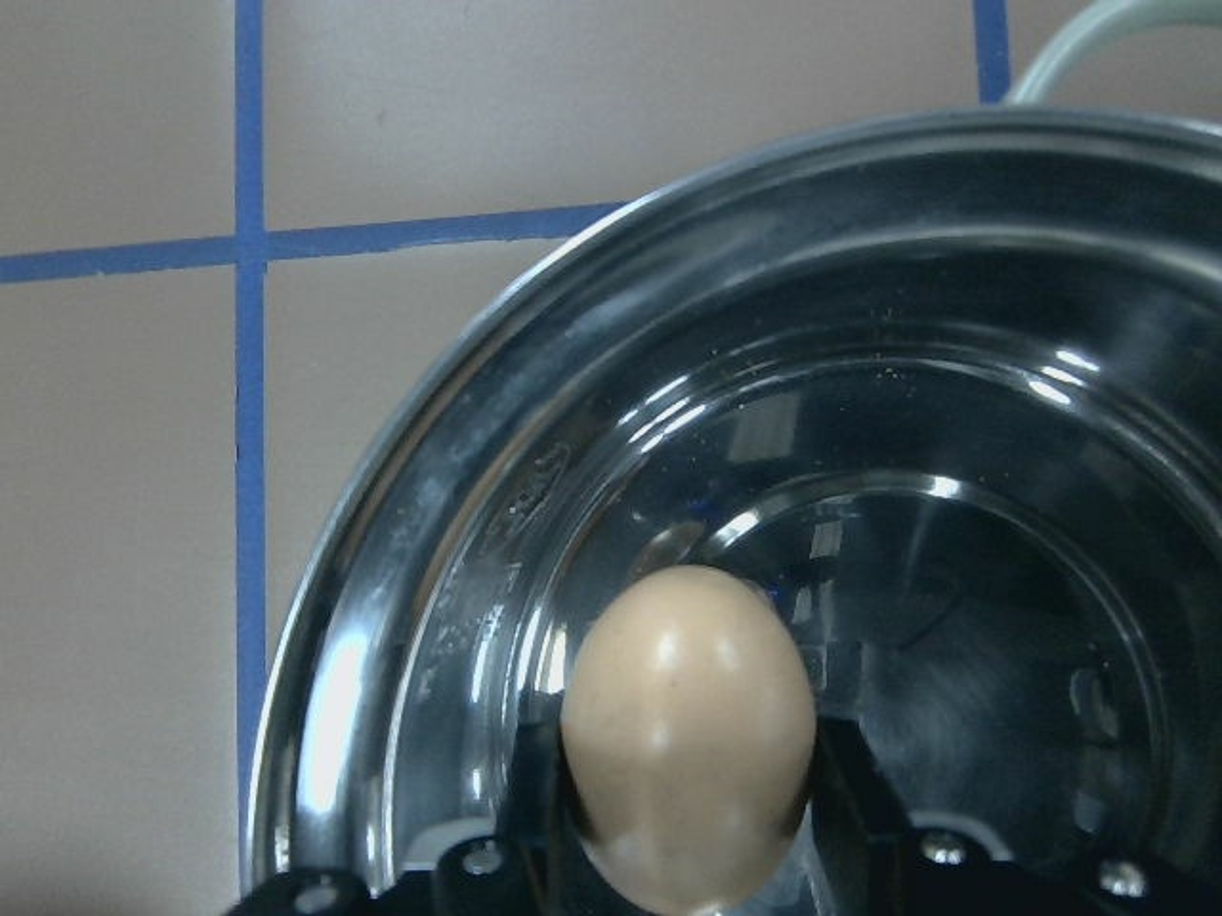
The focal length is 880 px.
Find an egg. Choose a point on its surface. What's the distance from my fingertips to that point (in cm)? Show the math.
Where the fingertips would meet: pixel (684, 777), depth ~ 16.0 cm
Egg: pixel (690, 701), depth ~ 14.4 cm
Forward = object depth - fingertip depth = 14.4 - 16.0 = -1.6 cm
Right of the fingertips ~ 0.0 cm
Down from the fingertips ~ -1.8 cm
Distance = sqrt(forward**2 + right**2 + down**2) = sqrt((-1.6)**2 + 0.0**2 + (-1.8)**2) = 2.4 cm
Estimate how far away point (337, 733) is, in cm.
14.8
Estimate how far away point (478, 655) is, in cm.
17.9
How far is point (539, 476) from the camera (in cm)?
17.6
